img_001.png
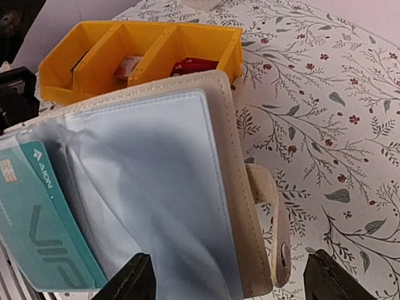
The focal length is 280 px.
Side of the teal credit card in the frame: left.
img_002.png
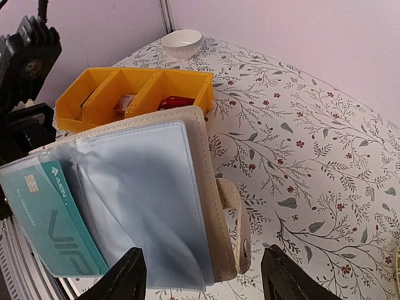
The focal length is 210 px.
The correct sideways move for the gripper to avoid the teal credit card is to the right.
